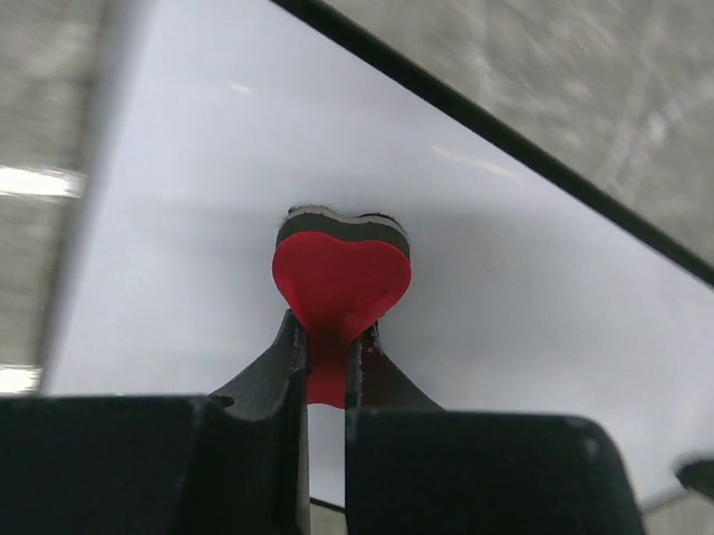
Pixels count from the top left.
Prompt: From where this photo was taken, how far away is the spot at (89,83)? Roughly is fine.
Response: Roughly 0.21 meters.

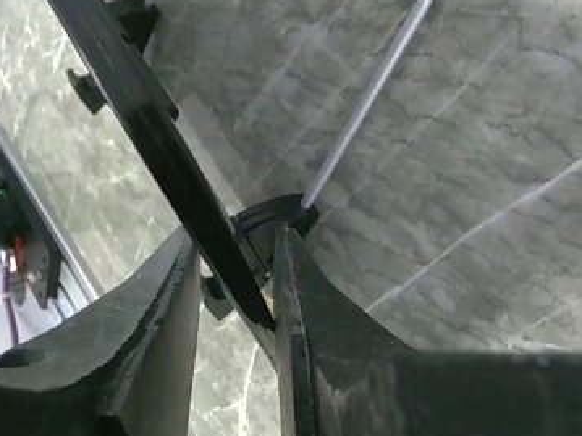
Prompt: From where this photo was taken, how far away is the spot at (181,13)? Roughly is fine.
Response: Roughly 0.32 meters.

